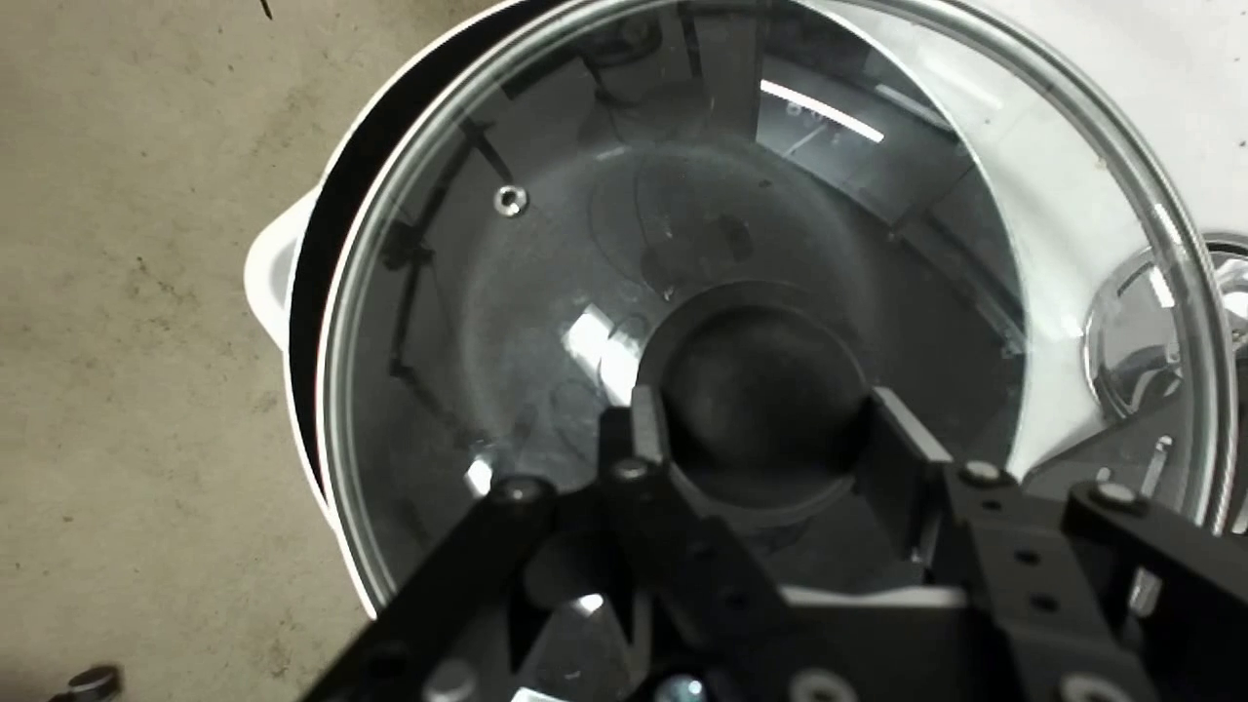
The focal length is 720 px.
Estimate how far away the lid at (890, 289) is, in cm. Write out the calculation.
Actual size ≈ 25.0 cm
Opposite edges: (330, 307), (1208, 280)
Apparent size = √((1208 - 330)² + (307 - 280)²) = 878 px
Distance = focal length × actual size / apparent size = 720 × 25.0 / 878 = 20.5 cm
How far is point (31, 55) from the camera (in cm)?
113.4
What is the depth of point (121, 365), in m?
1.175
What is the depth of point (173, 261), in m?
1.146
